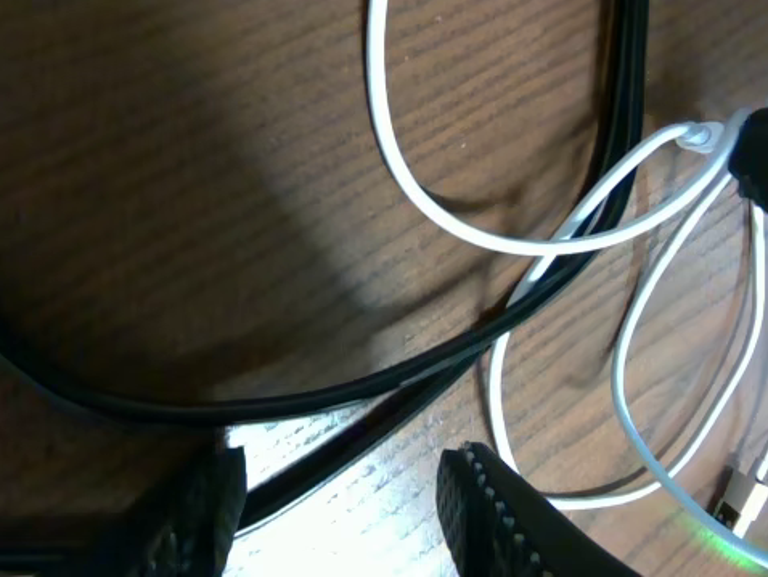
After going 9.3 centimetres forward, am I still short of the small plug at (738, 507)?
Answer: No
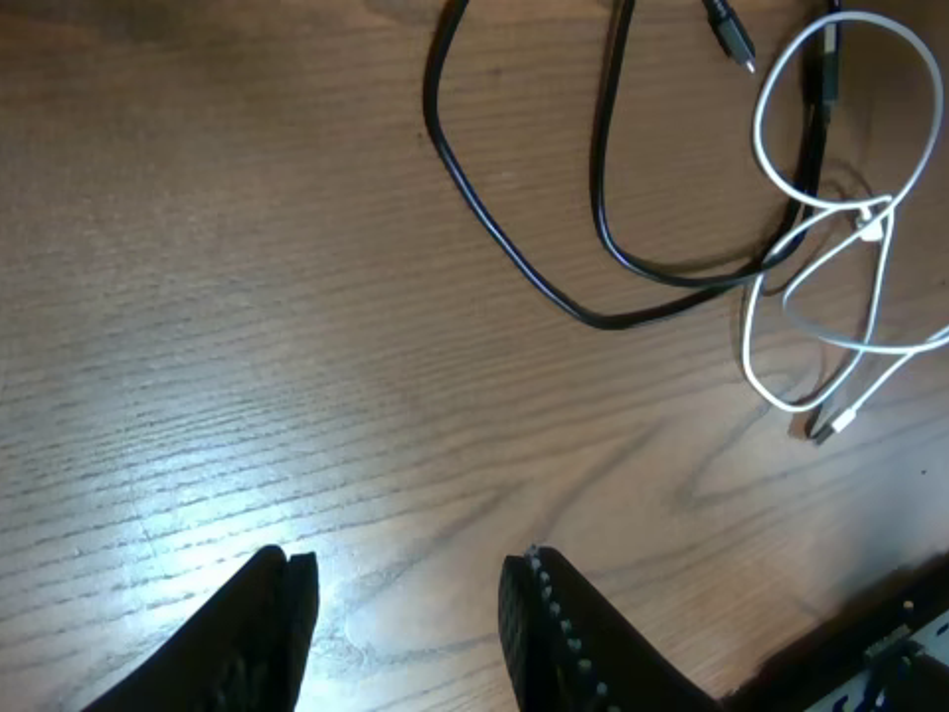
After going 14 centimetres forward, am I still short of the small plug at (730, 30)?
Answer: Yes
